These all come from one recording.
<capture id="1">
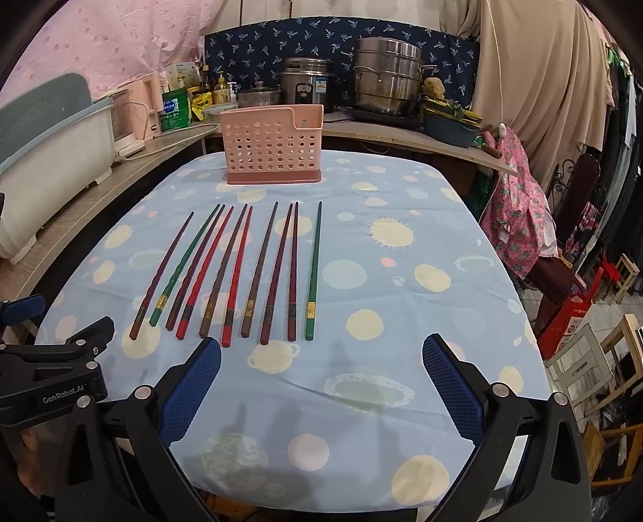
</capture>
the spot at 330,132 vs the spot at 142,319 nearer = The spot at 142,319.
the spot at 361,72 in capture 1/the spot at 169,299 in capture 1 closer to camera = The spot at 169,299 in capture 1.
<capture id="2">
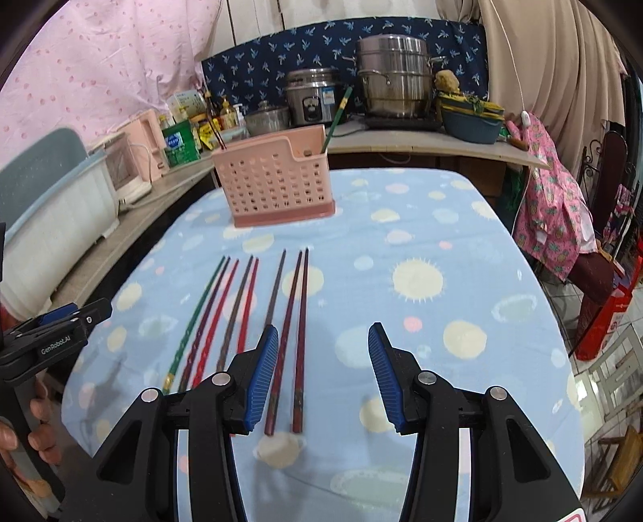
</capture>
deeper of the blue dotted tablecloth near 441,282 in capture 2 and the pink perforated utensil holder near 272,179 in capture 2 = The pink perforated utensil holder.
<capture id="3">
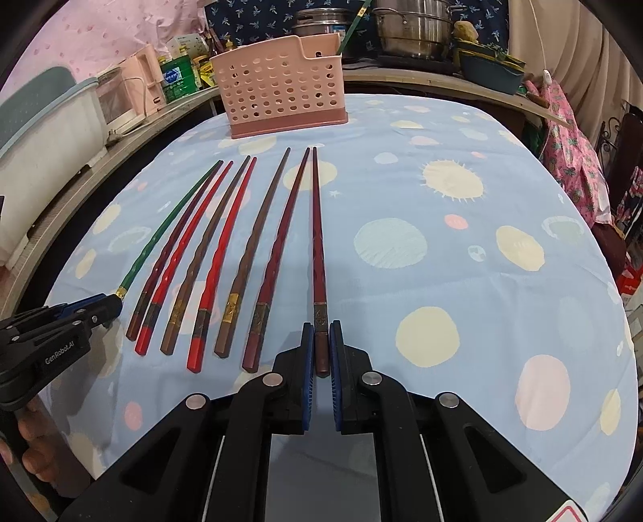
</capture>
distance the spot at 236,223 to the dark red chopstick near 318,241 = 7.5 cm.
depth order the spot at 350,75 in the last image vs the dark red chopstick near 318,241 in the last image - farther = The spot at 350,75 in the last image.
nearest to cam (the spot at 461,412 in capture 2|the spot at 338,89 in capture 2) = The spot at 461,412 in capture 2.
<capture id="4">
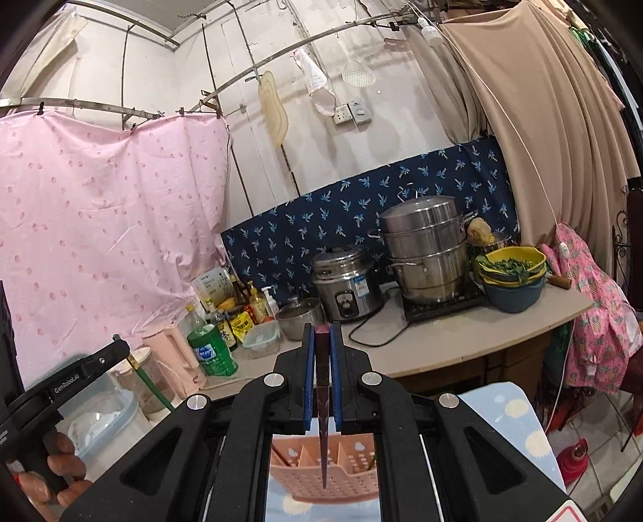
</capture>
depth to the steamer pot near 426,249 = 69.0 cm.
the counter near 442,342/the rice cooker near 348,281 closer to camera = The counter.
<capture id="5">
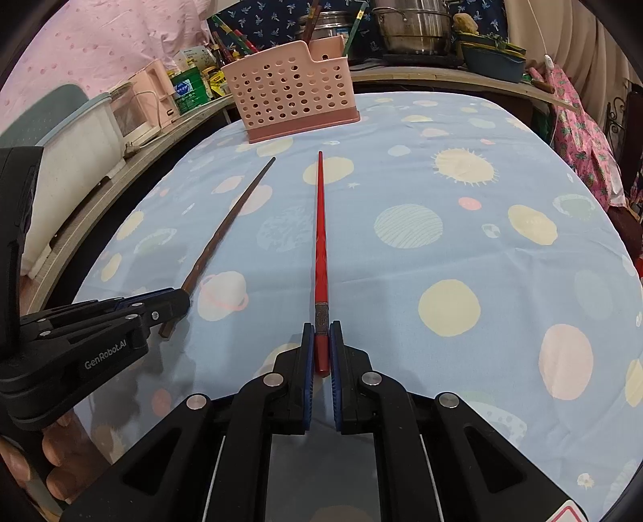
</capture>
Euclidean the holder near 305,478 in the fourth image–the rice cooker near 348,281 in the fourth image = 66.6 cm.
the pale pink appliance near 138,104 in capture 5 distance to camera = 45.4 cm.
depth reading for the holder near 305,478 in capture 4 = 28.0 cm.
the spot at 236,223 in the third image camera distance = 19.6 cm.
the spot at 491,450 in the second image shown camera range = 4.3 cm.
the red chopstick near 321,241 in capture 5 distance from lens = 16.9 cm.
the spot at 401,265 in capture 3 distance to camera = 14.9 cm.
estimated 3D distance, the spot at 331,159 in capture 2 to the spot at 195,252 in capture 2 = 46.5 cm.
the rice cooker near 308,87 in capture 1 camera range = 80.4 cm.
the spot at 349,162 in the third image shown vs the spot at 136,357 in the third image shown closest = The spot at 136,357 in the third image shown.
